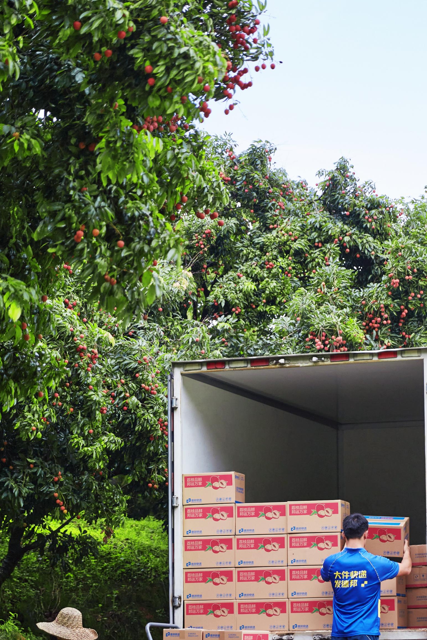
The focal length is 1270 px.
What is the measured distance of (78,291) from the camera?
12.7 m

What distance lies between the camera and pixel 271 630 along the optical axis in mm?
10241

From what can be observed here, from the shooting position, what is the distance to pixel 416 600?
10.6 metres

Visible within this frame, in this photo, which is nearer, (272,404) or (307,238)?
(272,404)

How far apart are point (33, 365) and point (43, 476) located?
4.98m

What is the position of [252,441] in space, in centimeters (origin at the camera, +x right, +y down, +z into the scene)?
(39, 120, 1252)

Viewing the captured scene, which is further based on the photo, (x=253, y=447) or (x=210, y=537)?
(x=253, y=447)

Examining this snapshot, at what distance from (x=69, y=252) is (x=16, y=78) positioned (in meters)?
0.91

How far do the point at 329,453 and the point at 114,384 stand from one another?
3234 millimetres

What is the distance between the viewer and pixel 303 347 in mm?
15857

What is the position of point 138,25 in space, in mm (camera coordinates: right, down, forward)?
(-382, -1507, 6618)

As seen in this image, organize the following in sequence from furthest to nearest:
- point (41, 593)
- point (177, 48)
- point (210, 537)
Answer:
point (41, 593), point (210, 537), point (177, 48)

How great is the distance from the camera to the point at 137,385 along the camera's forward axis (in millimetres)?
13597

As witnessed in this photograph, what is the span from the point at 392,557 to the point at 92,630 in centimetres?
301

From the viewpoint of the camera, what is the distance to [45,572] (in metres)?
15.6

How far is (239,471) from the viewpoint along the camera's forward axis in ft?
39.7

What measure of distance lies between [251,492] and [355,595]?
10.2 ft

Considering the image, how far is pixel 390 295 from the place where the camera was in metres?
18.3

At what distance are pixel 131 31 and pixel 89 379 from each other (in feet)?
19.5

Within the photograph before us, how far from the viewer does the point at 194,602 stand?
34.1 ft

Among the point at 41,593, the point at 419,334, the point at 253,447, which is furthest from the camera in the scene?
the point at 419,334

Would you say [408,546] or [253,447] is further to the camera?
[253,447]

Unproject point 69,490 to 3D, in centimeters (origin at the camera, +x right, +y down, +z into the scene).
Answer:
(-143, 170, 1266)
